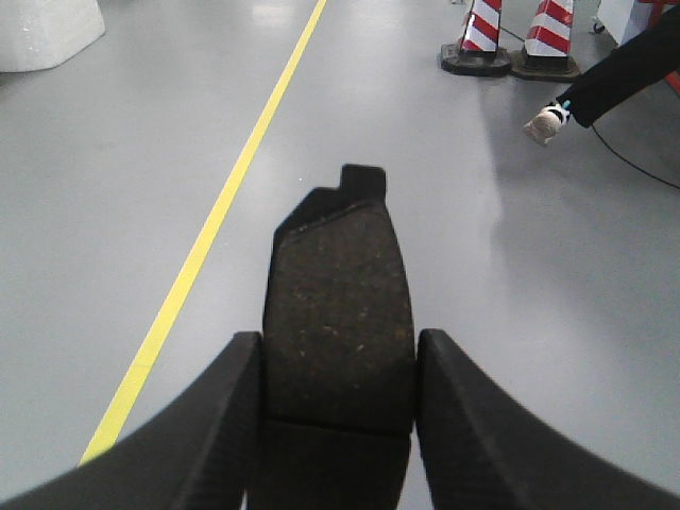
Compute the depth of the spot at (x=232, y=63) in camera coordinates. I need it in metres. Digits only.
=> 2.87
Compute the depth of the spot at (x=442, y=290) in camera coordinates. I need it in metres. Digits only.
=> 1.58
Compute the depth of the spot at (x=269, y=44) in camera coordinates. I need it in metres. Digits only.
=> 3.10
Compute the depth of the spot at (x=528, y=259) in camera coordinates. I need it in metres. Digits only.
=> 1.69
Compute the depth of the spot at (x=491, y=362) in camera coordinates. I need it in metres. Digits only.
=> 1.38
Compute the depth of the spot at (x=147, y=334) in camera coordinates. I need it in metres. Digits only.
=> 1.44
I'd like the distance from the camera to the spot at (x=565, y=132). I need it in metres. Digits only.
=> 2.30
